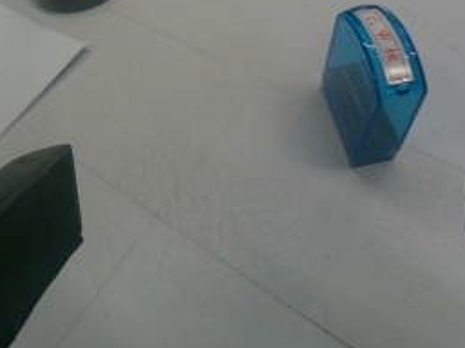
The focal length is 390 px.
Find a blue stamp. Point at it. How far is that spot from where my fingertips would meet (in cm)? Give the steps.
Where the fingertips would meet: at (267, 156), depth ≈ 11.2 cm
Blue stamp: at (375, 86), depth ≈ 14.1 cm
Forward = object depth - fingertip depth = 14.1 - 11.2 = 2.9 cm
Right of the fingertips ≈ 4.1 cm
Down from the fingertips ≈ -2.4 cm
Straight-line distance = √(forward² + right² + down²) = √(2.9² + 4.1² + (-2.4)²) = 5.6 cm
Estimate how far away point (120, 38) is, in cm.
24.2
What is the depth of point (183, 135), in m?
0.203
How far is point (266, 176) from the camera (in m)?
0.187
